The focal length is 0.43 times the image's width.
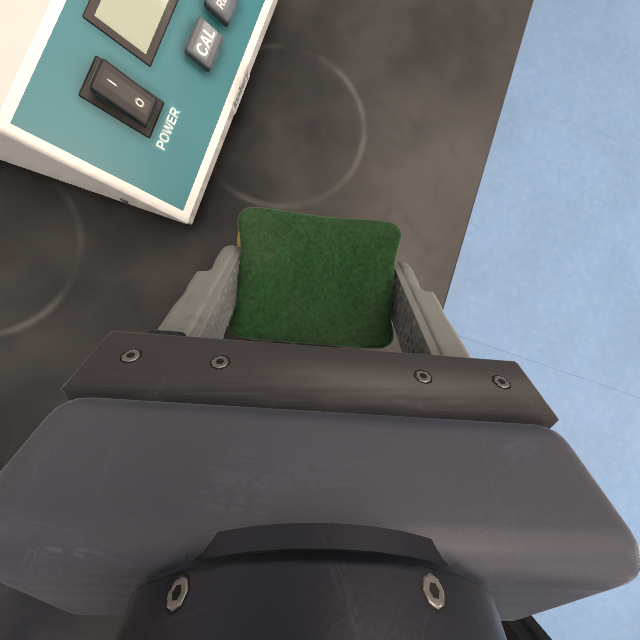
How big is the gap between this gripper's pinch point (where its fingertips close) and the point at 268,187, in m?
0.10

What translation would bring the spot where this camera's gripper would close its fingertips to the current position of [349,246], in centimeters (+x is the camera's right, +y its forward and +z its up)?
(1.7, -1.1, 1.0)

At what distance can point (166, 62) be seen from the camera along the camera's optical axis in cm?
17.2

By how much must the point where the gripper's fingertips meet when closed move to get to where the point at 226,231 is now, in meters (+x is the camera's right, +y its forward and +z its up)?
(-0.067, 0.055, 0.038)

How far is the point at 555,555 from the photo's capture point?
47mm

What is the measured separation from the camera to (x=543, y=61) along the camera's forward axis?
3.885 ft

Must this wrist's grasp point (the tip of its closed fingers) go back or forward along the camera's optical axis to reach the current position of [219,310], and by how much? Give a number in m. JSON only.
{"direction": "back", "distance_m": 0.047}

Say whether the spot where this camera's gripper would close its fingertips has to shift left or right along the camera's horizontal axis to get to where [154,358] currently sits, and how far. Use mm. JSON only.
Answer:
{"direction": "left", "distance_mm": 38}

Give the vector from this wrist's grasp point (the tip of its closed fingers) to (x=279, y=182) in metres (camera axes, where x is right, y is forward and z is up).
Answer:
(-0.029, 0.061, 0.077)

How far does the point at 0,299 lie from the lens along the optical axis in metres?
0.20

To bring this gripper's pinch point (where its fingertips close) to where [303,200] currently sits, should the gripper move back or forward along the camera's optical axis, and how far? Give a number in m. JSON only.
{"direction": "forward", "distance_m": 0.061}

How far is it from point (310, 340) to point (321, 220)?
0.204ft

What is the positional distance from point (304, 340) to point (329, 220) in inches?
2.49

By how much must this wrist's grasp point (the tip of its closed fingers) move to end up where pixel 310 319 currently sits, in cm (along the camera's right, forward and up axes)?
(-0.3, -1.3, -2.7)

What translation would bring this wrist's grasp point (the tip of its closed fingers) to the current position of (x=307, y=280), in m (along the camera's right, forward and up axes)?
(-0.005, -0.012, -0.007)

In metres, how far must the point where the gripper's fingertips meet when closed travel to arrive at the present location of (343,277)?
0.02

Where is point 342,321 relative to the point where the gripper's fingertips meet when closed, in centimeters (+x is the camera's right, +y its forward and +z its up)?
(1.3, -1.3, -2.8)

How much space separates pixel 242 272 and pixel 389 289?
2.86 inches

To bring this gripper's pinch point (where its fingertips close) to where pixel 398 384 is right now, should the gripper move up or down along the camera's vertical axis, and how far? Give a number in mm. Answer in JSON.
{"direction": "down", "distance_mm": 43}

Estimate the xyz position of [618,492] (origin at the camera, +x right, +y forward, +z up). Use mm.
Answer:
(1103, 1087, -637)
